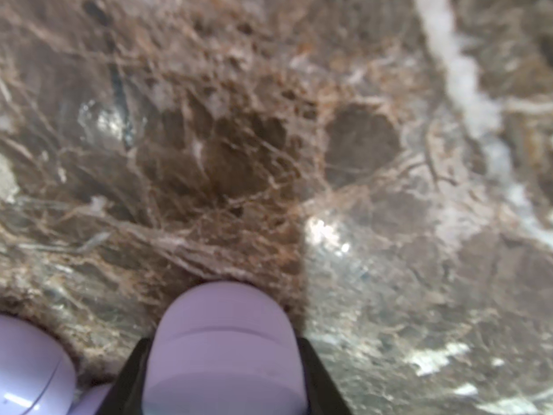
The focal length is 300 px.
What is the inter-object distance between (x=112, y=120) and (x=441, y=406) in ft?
0.48

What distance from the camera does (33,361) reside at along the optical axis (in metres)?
0.08

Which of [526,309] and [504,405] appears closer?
[526,309]

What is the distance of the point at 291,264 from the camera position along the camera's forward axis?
0.08m

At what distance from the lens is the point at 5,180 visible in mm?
59

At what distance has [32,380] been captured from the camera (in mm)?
78

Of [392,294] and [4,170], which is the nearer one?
[4,170]

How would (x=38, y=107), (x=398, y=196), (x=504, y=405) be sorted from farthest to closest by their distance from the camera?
(x=504, y=405) > (x=398, y=196) > (x=38, y=107)

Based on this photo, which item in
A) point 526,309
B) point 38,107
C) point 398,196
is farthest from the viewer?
point 526,309

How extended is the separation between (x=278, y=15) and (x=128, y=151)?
38mm

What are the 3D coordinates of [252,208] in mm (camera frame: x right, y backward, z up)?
(-6, -70, 0)

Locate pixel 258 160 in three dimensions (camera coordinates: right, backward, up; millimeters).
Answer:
(-4, -63, 9)

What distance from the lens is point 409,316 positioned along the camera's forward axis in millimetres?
97

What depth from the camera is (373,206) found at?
0.239 feet

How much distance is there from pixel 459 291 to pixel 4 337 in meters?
0.13

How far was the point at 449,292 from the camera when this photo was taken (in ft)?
0.30

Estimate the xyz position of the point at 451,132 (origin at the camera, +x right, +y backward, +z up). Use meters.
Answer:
(0.033, -0.064, 0.014)

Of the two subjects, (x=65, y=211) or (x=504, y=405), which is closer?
(x=65, y=211)

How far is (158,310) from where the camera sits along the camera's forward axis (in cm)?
8.8

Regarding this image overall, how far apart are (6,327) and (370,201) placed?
10.6 centimetres

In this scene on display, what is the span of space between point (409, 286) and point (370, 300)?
0.034 ft

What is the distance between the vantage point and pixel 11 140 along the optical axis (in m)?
0.05
